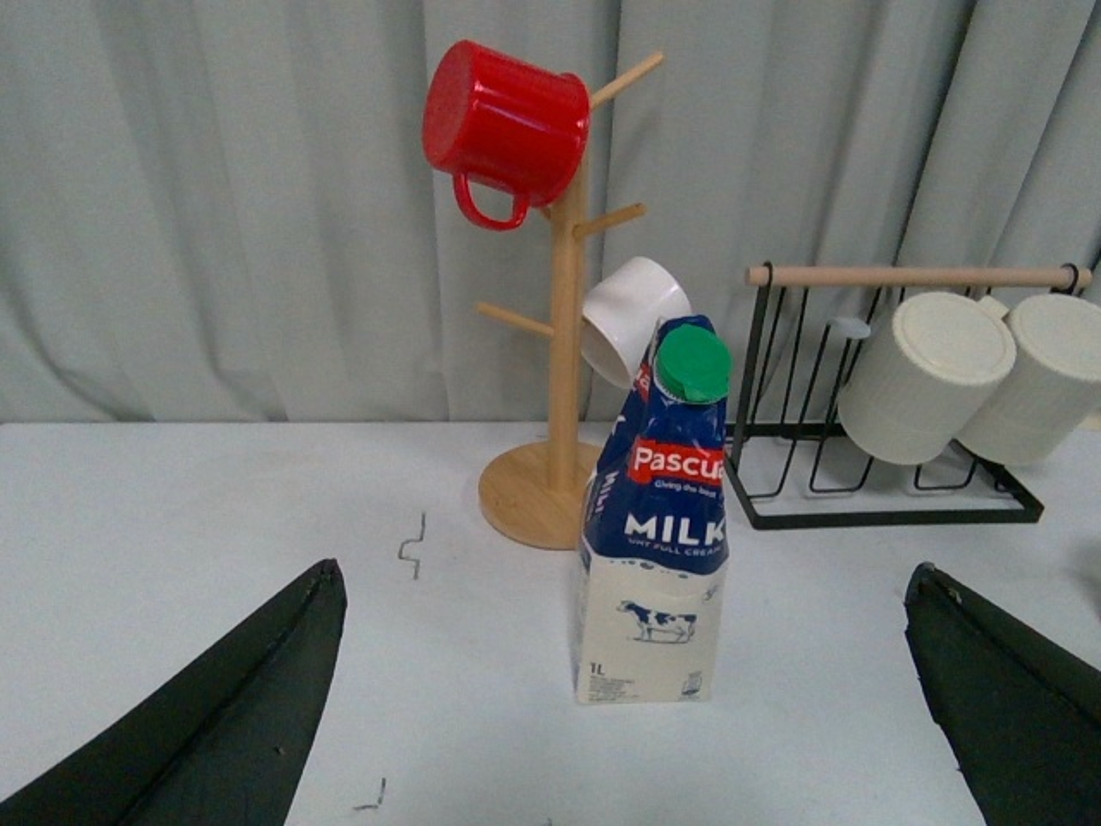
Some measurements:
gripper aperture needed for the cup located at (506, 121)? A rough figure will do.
About 9 cm
